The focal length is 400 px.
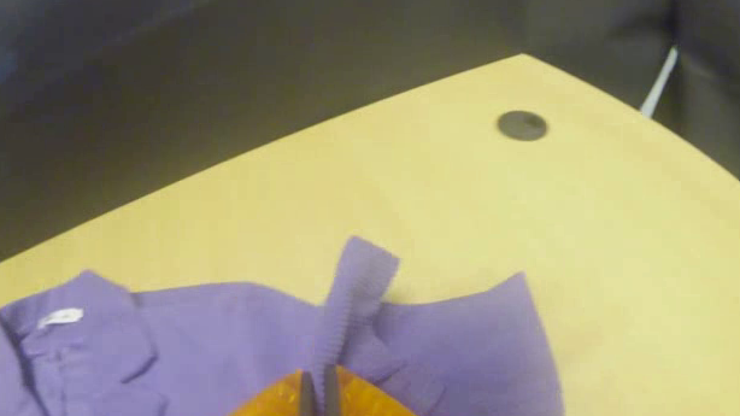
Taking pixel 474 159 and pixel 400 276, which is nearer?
pixel 400 276

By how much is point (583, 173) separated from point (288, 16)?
0.325 m

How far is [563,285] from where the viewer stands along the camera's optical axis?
0.226m

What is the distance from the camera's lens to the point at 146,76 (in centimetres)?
32.3

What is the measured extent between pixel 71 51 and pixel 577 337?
1.614ft

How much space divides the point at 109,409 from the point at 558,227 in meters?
0.353

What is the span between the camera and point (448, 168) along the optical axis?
0.330 metres

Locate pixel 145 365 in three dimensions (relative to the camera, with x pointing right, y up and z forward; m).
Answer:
(-0.153, -0.129, 0.218)

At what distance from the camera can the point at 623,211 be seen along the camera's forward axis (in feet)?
0.838

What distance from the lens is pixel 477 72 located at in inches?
17.77

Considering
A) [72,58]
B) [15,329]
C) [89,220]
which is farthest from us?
[89,220]

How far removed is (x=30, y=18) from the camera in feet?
0.715

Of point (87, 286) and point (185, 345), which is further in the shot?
point (87, 286)

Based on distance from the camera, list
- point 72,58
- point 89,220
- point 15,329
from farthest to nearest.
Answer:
point 89,220 → point 72,58 → point 15,329

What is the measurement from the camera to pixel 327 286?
26.0 cm

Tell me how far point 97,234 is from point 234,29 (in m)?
0.294

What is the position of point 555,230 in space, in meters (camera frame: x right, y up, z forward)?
(0.135, -0.019, 0.259)

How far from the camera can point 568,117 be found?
353 mm

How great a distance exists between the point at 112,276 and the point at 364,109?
336 millimetres

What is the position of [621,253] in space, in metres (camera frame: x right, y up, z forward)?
(0.178, -0.037, 0.230)

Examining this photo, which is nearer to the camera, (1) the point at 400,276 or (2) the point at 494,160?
(1) the point at 400,276

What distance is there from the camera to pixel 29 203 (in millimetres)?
347

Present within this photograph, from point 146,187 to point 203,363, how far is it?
0.290 meters
